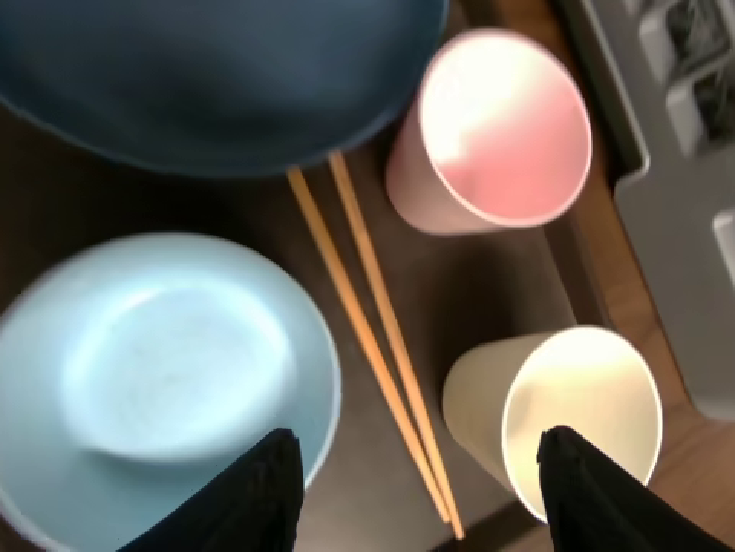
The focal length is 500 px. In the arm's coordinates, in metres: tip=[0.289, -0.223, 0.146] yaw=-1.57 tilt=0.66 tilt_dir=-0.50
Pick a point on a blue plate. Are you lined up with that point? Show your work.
Blue plate: at (156, 354)
Spot straight below the gripper: (312, 388)
Offset right in the picture ≈ -0.063 m
Offset up in the picture ≈ 0.012 m
Picture right, in the arm's axes = (cos(yaw), sin(yaw)) = (cos(-1.57), sin(-1.57)) = (0.001, -1.000)
Picture up, in the arm's axes = (-sin(yaw), cos(yaw)) = (1.000, 0.001)
Move = offset right × picture right + offset up × picture up = -0.063 × (0.001, -1.000) + 0.012 × (1.000, 0.001) = (0.012, 0.063) m
New position = tip + move = (0.289, -0.223) + (0.012, 0.063) = (0.301, -0.160) m
Distance to move = √(0.012² + 0.063²) = 0.064 m
Lined up (within 0.02 m)? 0.064 ≥ 0.02, so no
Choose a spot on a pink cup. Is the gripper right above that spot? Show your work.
Pink cup: at (490, 160)
Spot straight below the gripper: (312, 388)
Offset right in the picture ≈ 0.086 m
Offset up in the picture ≈ 0.110 m
Picture right, in the arm's axes = (cos(yaw), sin(yaw)) = (cos(-1.57), sin(-1.57)) = (0.001, -1.000)
Picture up, in the arm's axes = (-sin(yaw), cos(yaw)) = (1.000, 0.001)
Move = offset right × picture right + offset up × picture up = 0.086 × (0.001, -1.000) + 0.110 × (1.000, 0.001) = (0.110, -0.086) m
New position = tip + move = (0.289, -0.223) + (0.110, -0.086) = (0.399, -0.309) m
Distance to move = √(0.110² + (-0.086)²) = 0.140 m
Lined up (within 0.02 m)? 0.140 ≥ 0.02, so no
